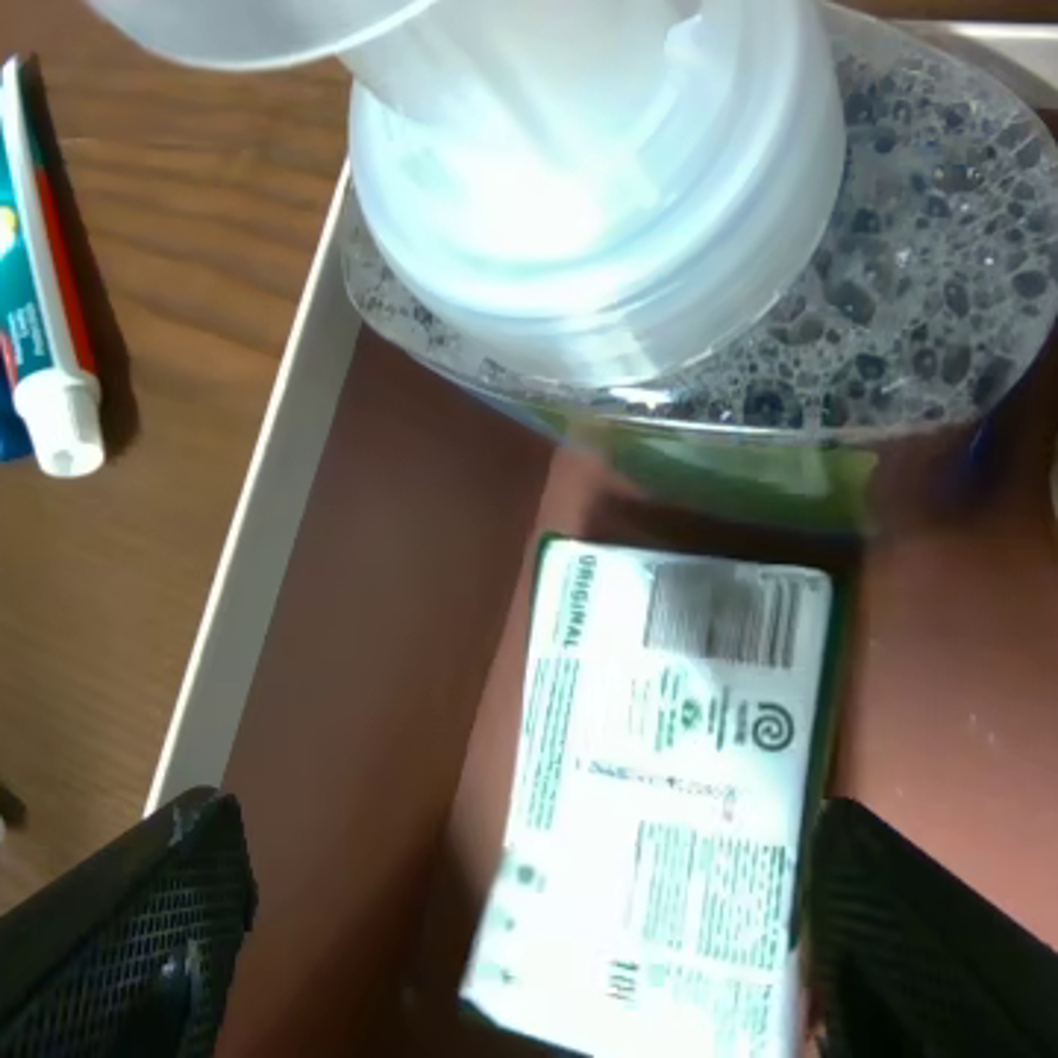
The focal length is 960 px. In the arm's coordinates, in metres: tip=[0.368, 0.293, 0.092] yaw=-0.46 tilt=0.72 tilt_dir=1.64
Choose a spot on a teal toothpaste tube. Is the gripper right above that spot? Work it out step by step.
Teal toothpaste tube: pixel (10, 192)
Where the gripper would land: (693, 801)
Offset right in the image: about -0.197 m
Offset up in the image: about 0.158 m
Image right, in the arm's axes = (cos(yaw), sin(yaw)) = (cos(-0.46), sin(-0.46)) = (0.896, -0.444)
Image up, in the arm's axes = (-sin(yaw), cos(yaw)) = (0.444, 0.896)
Move = offset right * image right + offset up * image up = -0.197 * (0.896, -0.444) + 0.158 * (0.444, 0.896) = (-0.106, 0.229) m
Goal = tip + move = (0.368, 0.293) + (-0.106, 0.229) = (0.262, 0.522) m
Distance to move = sqrt((-0.106)^2 + 0.229^2) = 0.252 m
Lined up (within 0.02 m)? 0.252 >= 0.02, so no
